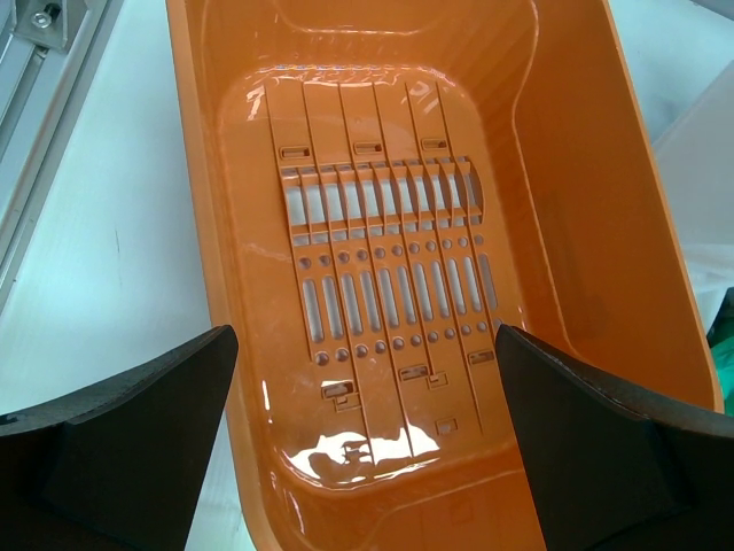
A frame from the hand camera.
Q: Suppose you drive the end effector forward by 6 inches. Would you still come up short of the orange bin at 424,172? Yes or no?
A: Yes
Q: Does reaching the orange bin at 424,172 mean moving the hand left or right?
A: Right
